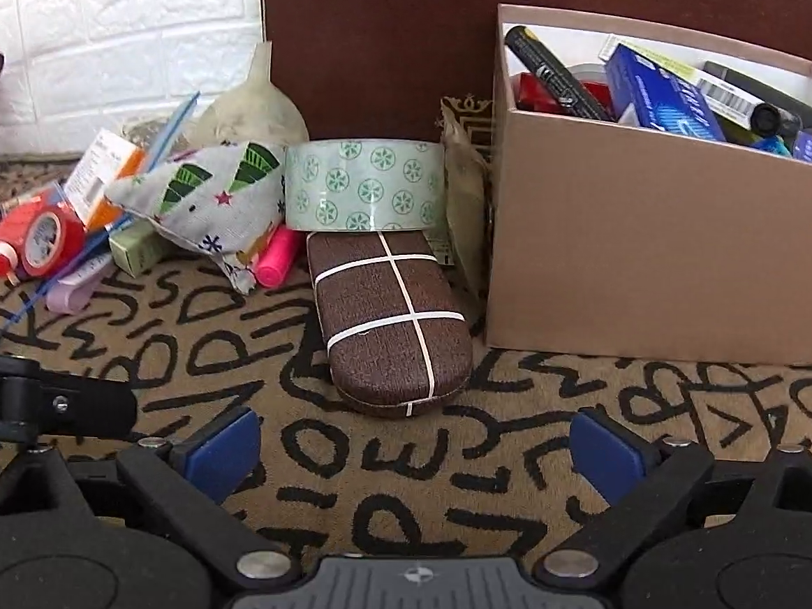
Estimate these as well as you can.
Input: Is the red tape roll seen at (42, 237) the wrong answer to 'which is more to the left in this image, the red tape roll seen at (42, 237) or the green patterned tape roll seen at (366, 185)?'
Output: No.
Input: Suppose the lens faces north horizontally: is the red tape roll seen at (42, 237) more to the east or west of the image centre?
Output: West.
